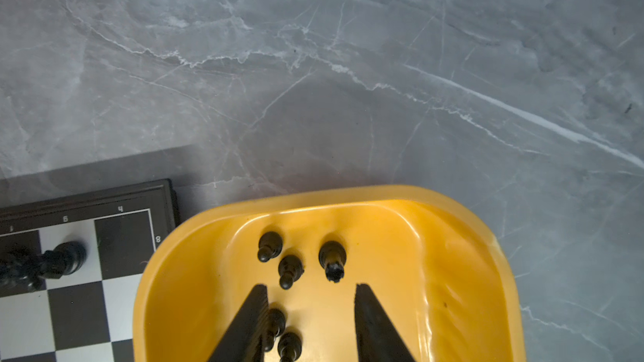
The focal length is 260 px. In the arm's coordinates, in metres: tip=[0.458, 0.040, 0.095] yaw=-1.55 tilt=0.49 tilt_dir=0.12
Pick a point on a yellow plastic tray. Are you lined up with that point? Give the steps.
Yellow plastic tray: at (423, 250)
Spot straight below the gripper: (313, 234)
Gap right in the image ≈ 0.071 m
Gap up in the image ≈ -0.008 m
Image right, in the arm's axes = (cos(yaw), sin(yaw)) = (cos(-1.55), sin(-1.55)) = (0.021, -1.000)
Image up, in the arm's axes = (-sin(yaw), cos(yaw)) = (1.000, 0.021)
Move = gap right × image right + gap up × image up = 0.071 × (0.021, -1.000) + (-0.008) × (1.000, 0.021) = (-0.007, -0.071) m
New position = tip + move = (0.458, 0.040) + (-0.007, -0.071) = (0.451, -0.031) m
Distance to move = √((-0.007)² + (-0.071)²) = 0.071 m
Lined up (within 0.02 m)? 0.071 ≥ 0.02, so no
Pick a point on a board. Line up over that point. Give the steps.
Board: at (51, 337)
Spot straight below the gripper: (313, 234)
Gap right in the image ≈ -0.160 m
Gap up in the image ≈ -0.057 m
Image right, in the arm's axes = (cos(yaw), sin(yaw)) = (cos(-1.55), sin(-1.55)) = (0.021, -1.000)
Image up, in the arm's axes = (-sin(yaw), cos(yaw)) = (1.000, 0.021)
Move = gap right × image right + gap up × image up = -0.160 × (0.021, -1.000) + (-0.057) × (1.000, 0.021) = (-0.060, 0.159) m
New position = tip + move = (0.458, 0.040) + (-0.060, 0.159) = (0.398, 0.199) m
Distance to move = √((-0.060)² + 0.159²) = 0.170 m
Lined up to begin with (within 0.02 m)? 0.170 ≥ 0.02, so no
